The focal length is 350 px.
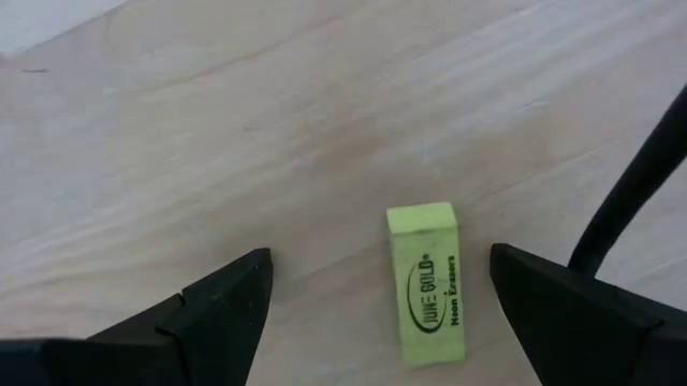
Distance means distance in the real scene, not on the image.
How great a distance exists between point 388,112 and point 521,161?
0.143 feet

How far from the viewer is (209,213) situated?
104mm

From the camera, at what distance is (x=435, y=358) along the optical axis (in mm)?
111

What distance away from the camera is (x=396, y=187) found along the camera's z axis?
4.14 inches

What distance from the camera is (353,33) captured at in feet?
0.32

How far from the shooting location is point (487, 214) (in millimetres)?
107

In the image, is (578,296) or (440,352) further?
(440,352)

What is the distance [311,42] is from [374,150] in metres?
0.04

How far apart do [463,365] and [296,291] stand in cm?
6.1

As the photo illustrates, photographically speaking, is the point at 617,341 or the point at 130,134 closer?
the point at 617,341

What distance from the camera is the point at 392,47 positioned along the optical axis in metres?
0.10

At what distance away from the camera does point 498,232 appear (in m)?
0.11

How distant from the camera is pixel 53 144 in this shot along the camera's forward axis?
0.10 meters

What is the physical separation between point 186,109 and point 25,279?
73mm

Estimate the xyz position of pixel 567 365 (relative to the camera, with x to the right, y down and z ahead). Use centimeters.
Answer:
(4.7, 3.6, 7.4)

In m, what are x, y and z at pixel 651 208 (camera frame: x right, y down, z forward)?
(0.097, 0.004, 0.109)
